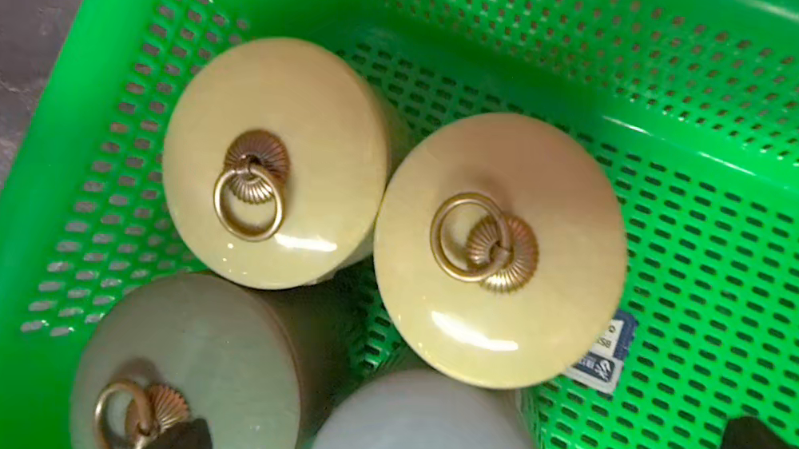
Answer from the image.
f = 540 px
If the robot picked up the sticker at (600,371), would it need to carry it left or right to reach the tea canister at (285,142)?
Left.

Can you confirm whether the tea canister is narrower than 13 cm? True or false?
True.

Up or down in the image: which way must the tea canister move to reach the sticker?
Down.

